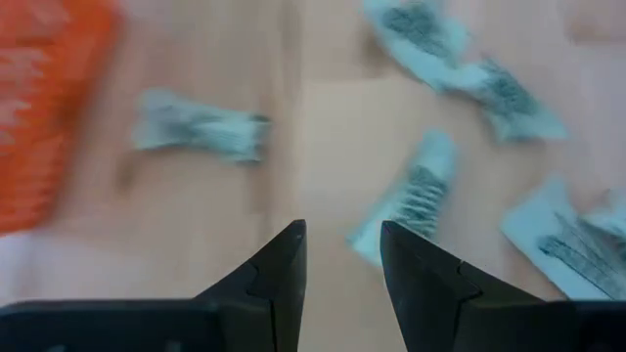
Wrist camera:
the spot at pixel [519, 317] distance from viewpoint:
4.4 cm.
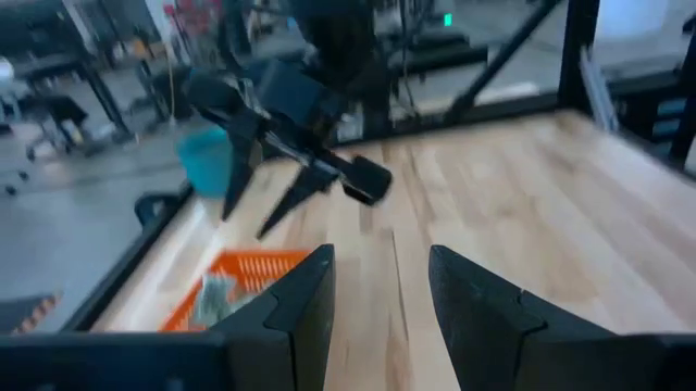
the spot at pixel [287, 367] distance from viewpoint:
5.6 cm.
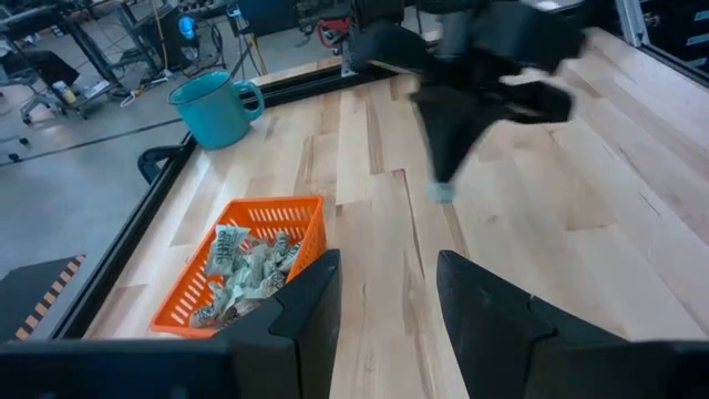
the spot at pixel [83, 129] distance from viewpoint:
347.4 cm.
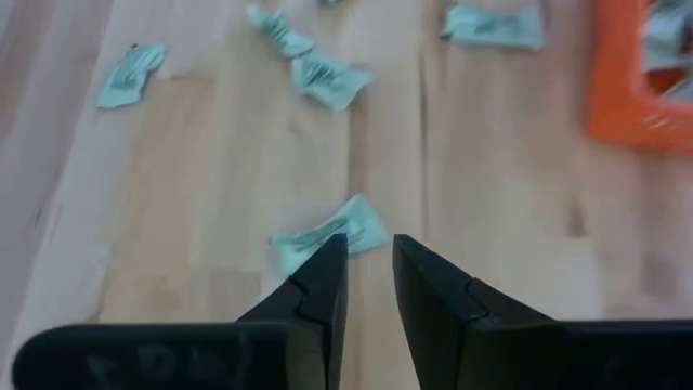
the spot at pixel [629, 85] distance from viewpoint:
15.4 cm.
